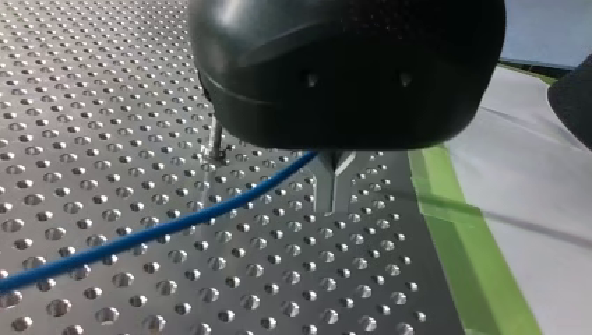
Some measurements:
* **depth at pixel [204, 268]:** 216 millimetres
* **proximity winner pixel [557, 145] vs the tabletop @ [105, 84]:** The tabletop @ [105, 84]
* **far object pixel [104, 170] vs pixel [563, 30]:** Pixel [563, 30]
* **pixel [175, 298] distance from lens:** 199 millimetres
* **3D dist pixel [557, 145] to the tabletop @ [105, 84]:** 495 millimetres
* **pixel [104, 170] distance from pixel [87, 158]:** 15 millimetres
